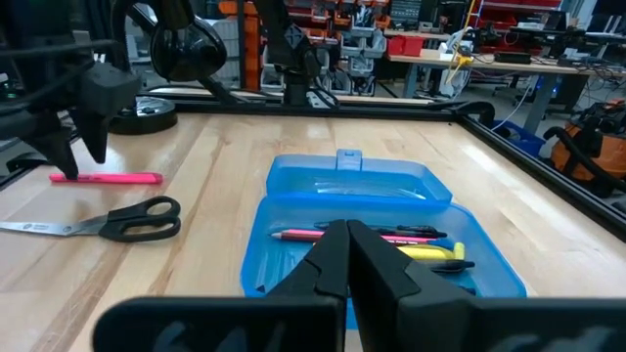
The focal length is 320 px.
<question>What's the spatial distance between the spot at (536, 19) and the spot at (561, 88) (cm)? A rough figure will do. Say it as you would aloud.</question>
<answer>seventy-eight centimetres</answer>
<question>Distance, the spot at (480, 45) to the spot at (552, 19) (cm)? A rough figure will do. Say it as you would aloud.</question>
<answer>one hundred twenty-seven centimetres</answer>
<question>Range to the spot at (552, 19) (cm)? A rough figure will do. Say it as you would aloud.</question>
<answer>three hundred twenty-three centimetres</answer>
<question>Estimate the distance between the camera and the spot at (512, 121). In cm, please. A rough figure will do. Say it as you would aloud.</question>
<answer>three hundred nine centimetres</answer>
